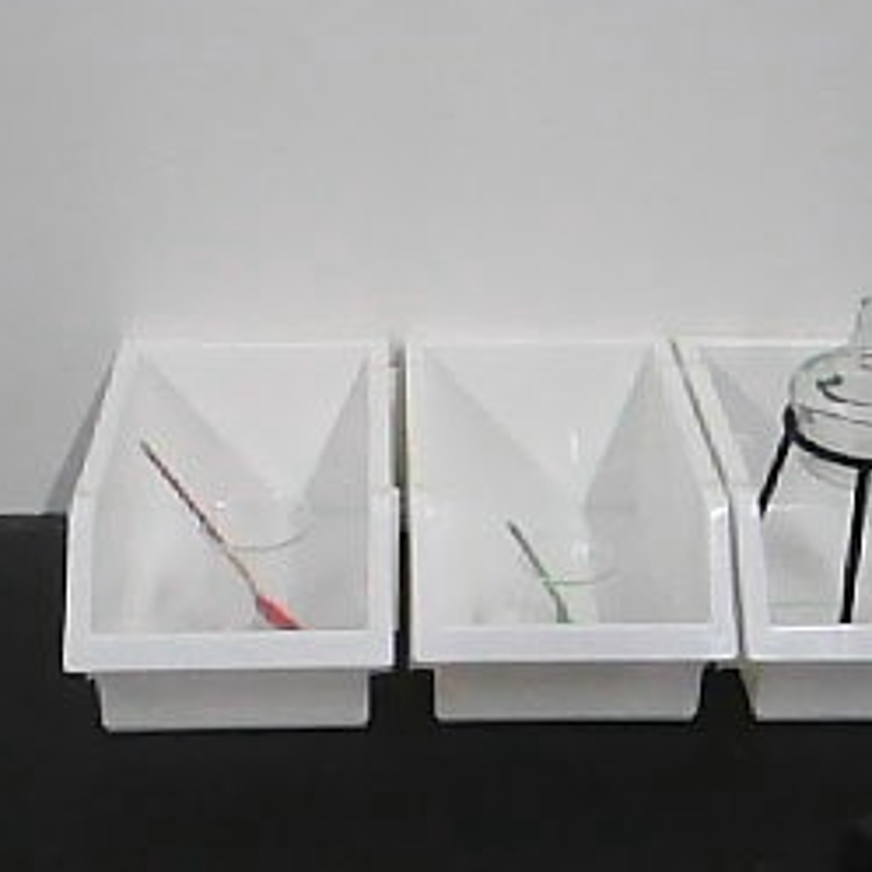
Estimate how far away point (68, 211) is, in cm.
95.5
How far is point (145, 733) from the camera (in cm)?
83.6
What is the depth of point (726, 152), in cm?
95.1
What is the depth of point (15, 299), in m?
0.97
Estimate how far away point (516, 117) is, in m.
0.94
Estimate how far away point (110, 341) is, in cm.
98.4
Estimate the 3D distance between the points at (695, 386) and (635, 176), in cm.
12.1
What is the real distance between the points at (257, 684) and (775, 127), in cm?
41.3
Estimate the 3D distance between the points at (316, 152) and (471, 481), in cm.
21.8
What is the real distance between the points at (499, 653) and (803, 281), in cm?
30.9
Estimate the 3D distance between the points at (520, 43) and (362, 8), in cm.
8.6
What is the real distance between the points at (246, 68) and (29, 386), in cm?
22.9
